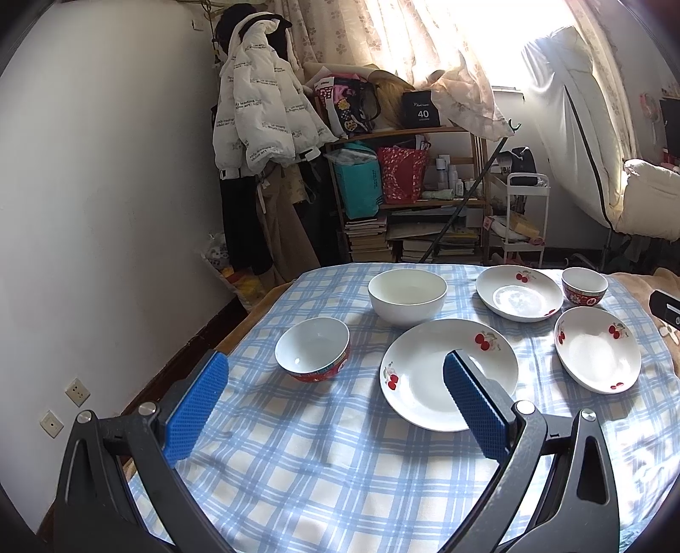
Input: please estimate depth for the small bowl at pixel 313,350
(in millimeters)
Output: 403
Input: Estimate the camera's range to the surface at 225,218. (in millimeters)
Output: 1069
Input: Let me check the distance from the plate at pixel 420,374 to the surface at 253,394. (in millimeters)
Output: 250
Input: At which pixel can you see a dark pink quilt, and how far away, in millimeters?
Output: no dark pink quilt visible
